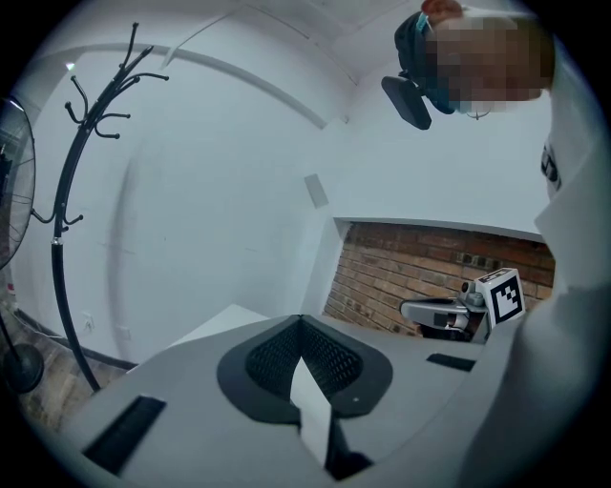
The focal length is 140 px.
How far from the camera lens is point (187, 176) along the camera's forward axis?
58.8 centimetres

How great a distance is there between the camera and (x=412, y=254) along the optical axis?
63.2cm

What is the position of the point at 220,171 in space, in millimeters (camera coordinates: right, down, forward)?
(-463, -396, 676)

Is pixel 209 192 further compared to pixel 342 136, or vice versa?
pixel 342 136

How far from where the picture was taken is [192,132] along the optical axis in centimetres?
54.5

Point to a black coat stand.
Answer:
[67,183]

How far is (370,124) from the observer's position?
2.745ft

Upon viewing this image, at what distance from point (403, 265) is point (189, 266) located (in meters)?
1.137

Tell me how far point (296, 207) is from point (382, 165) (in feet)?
1.964

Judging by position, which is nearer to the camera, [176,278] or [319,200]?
[176,278]

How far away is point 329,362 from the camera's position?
0.227 ft

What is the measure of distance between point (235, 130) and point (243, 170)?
0.264 m

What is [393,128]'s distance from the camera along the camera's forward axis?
67.7 centimetres

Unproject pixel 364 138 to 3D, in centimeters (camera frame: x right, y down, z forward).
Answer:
(43.5, -76.0, 86.5)

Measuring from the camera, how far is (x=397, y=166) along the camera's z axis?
635 millimetres

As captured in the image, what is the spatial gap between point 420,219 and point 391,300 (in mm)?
431

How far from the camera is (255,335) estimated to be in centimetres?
7.1

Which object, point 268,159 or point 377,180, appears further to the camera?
point 268,159
